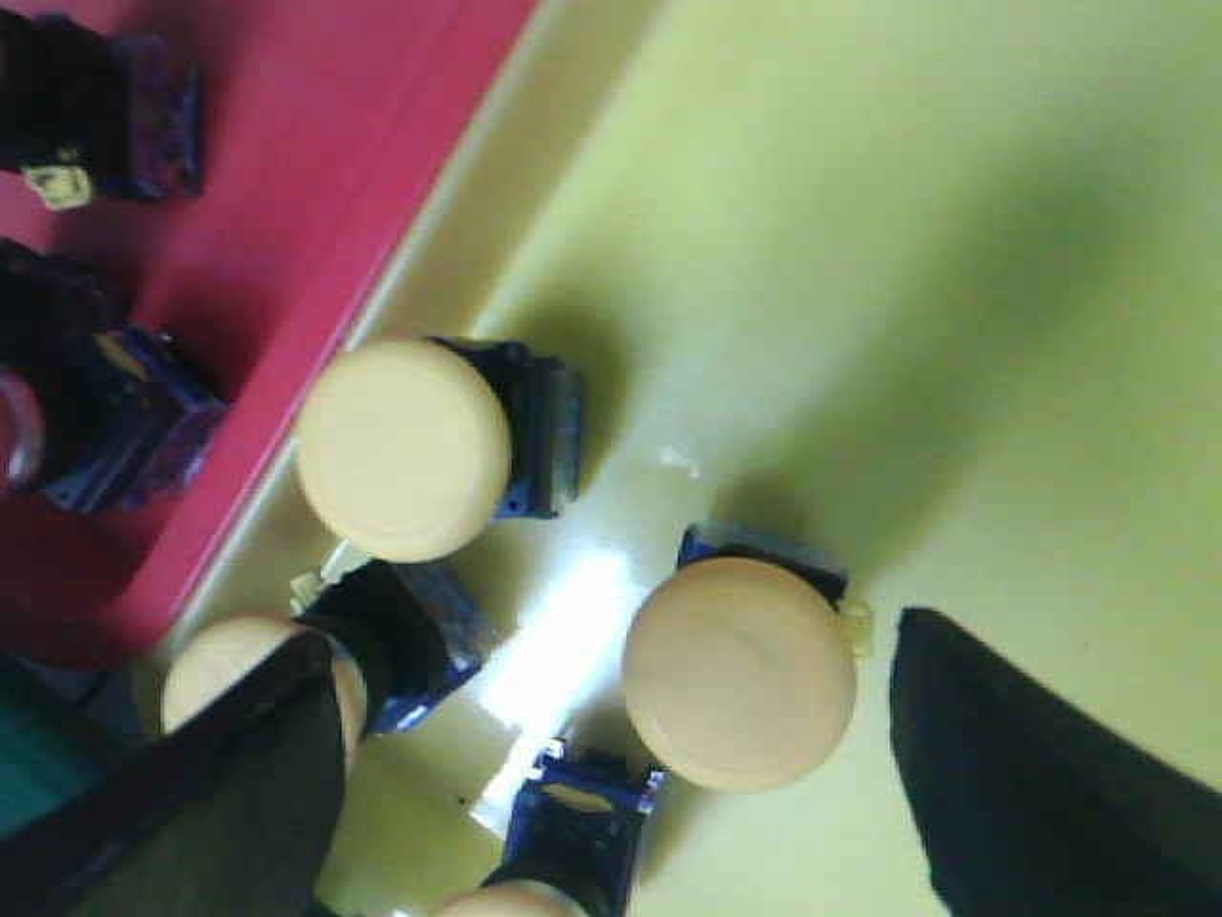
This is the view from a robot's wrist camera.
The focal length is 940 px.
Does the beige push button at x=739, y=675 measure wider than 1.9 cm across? yes
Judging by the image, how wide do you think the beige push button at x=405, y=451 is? around 3.8 cm
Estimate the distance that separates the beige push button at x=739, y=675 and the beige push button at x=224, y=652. around 9.2 cm
